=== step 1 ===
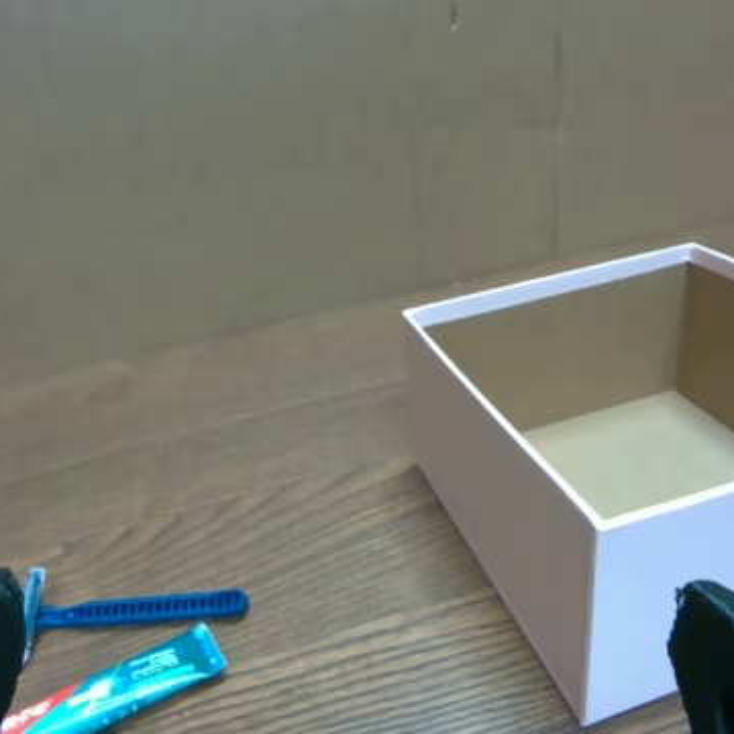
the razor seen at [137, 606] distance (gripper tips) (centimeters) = 26.7
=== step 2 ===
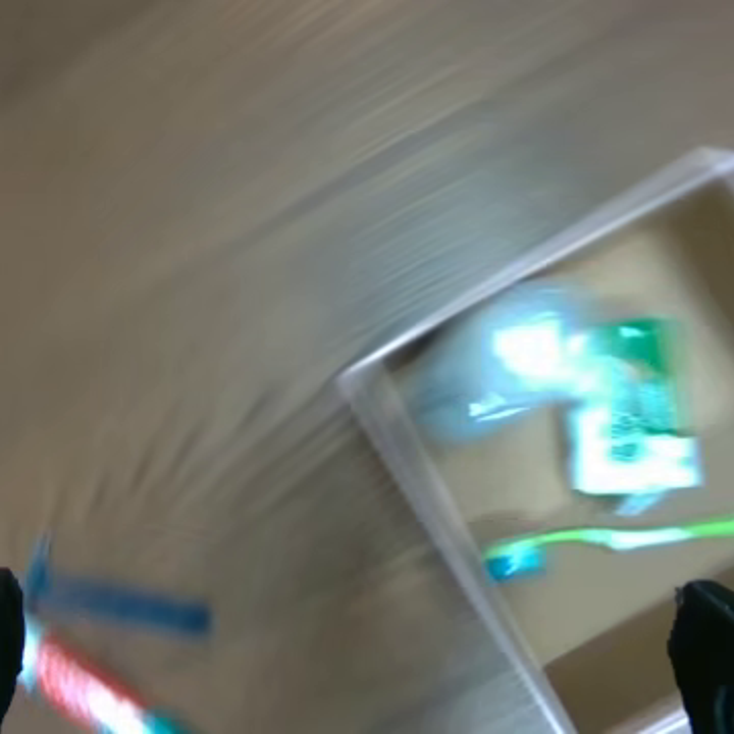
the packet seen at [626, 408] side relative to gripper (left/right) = right
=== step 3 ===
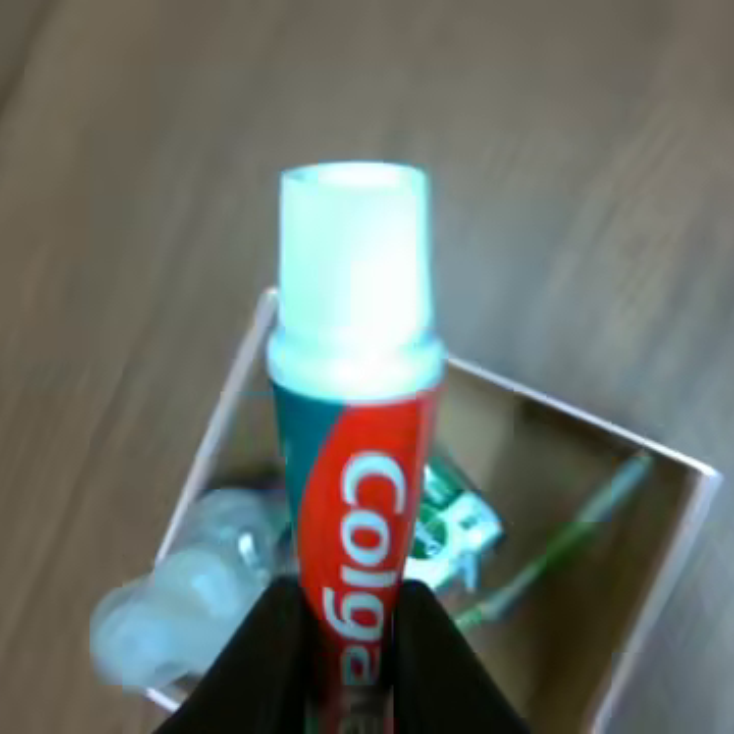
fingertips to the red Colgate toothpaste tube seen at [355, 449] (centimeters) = 3.7
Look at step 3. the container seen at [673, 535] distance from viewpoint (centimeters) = 33.5
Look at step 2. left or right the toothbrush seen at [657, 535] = right
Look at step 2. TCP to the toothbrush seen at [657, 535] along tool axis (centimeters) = 21.6
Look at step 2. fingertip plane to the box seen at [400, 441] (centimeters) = 25.8
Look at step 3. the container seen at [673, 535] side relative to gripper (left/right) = right
